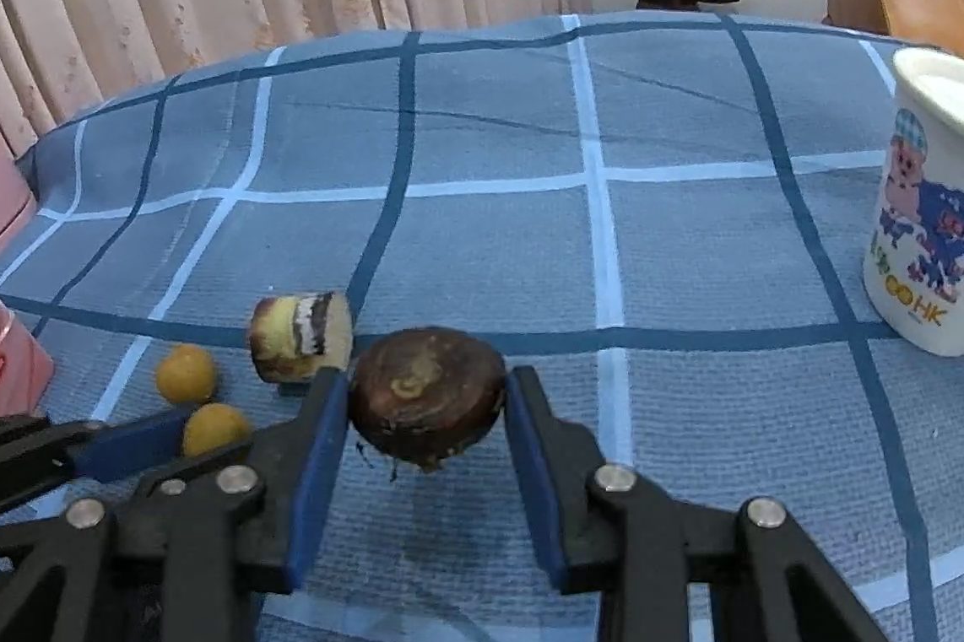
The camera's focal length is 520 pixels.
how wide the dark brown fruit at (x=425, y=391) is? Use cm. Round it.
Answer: Somewhere near 4 cm.
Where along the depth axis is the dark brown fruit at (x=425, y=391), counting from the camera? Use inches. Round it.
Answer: 4 in, roughly.
